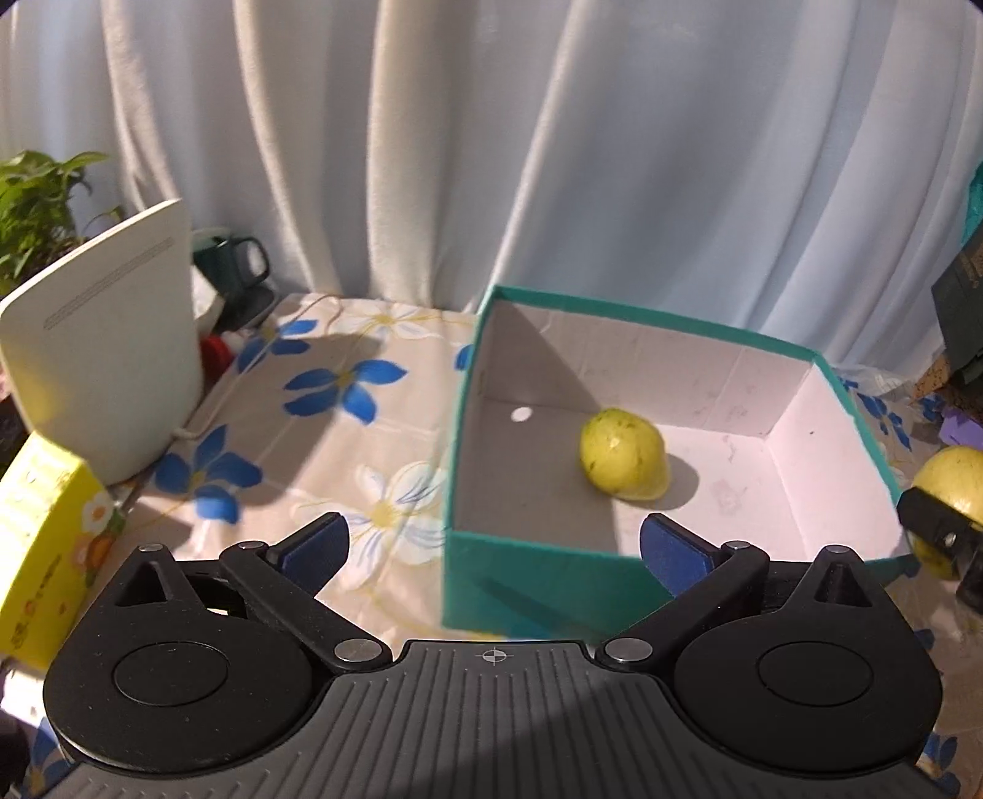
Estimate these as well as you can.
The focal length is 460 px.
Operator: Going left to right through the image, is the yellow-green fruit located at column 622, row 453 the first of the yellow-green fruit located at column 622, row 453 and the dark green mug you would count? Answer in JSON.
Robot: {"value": "no"}
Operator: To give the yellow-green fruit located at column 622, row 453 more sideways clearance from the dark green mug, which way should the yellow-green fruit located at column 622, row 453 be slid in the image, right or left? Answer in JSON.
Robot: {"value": "right"}
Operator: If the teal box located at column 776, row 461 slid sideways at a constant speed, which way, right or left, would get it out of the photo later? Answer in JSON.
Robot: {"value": "left"}
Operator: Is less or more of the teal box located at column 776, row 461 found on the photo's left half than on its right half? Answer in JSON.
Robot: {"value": "less"}
